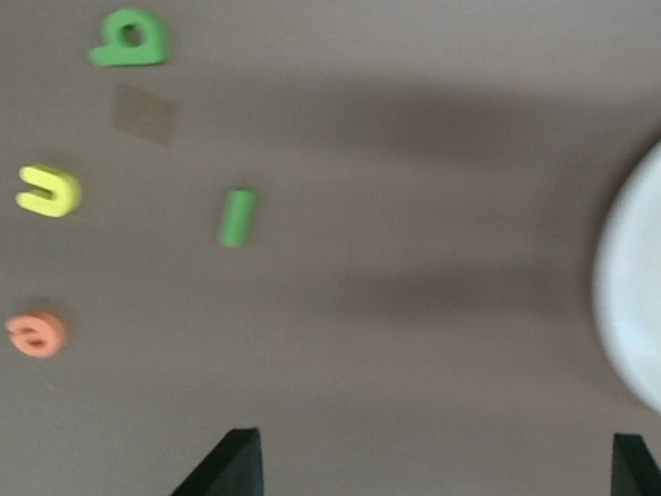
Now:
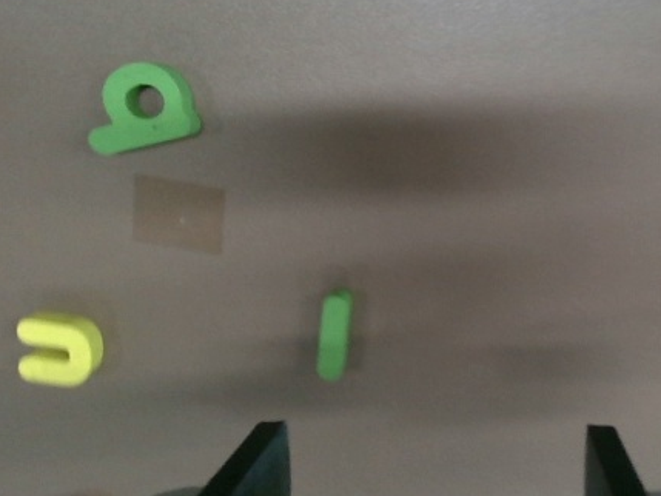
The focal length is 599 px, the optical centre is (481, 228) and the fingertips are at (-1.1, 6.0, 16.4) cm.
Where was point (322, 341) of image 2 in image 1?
[230, 220]
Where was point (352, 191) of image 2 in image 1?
[265, 122]
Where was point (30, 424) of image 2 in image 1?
[20, 239]
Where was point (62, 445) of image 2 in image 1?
[41, 258]
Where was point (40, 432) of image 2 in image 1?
[27, 246]
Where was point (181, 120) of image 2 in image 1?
[153, 53]
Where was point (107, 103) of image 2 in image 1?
[105, 32]
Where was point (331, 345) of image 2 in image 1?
[236, 224]
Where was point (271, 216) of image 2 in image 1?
[207, 128]
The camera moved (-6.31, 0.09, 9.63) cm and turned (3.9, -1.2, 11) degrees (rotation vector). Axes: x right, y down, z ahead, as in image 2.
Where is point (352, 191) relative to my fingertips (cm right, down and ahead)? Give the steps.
In image 1: (265, 122)
Lens distortion: small
Corrected for the turn = (265, 122) rotated by (-3.9, 1.2, -11) degrees = (268, 205)
Disparity in x = 268 - 352 = -84 px
Pixels from centre = 268 - 481 = -213 px
Depth = (focal length * move right - pixels from centre * move ahead) / disparity = (599 * (-6.31) - (-213) * 9.63) / (-84) = (-3779.69 - (-2051.19)) / (-84) = -1728.5 / (-84) = 20.6 cm
Right of the camera = (x - centre x) * depth / focal length = (352 - 481) * 20.6 / 599 = -4.4 cm
Down from the camera = (y - centre y) * depth / focal length = (191 - 228) * 20.6 / 599 = -1.3 cm
From the fingertips = (right, down, depth) - fingertips = (-4.4, -1.3, 20.6) - (-1.1, 6.0, 16.4) = (-3.3, -7.3, 4.2) cm
Would the fingertips close on that exact spot? no
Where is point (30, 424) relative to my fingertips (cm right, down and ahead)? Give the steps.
In image 1: (20, 239)
Lens distortion: small
Corrected for the turn = (20, 239) rotated by (-3.9, 1.2, -11) degrees = (50, 365)
Disparity in y = 365 - 424 = -59 px
Pixels from centre = 365 - 228 = 137 px
Depth = (focal length * move down - pixels from centre * move ahead) / disparity = (599 * 0.09 - 137 * 9.63) / (-59) = (53.91 - 1319.31) / (-59) = -1265.4 / (-59) = 21.4 cm
Right of the camera ≈ -16.3 cm
Down from the camera ≈ 7.1 cm
From the fingertips = (right, down, depth) - fingertips = (-16.3, 7.1, 21.4) - (-1.1, 6.0, 16.4) = (-15.2, 1.1, 5.0) cm
Would the fingertips close on that exact spot? no
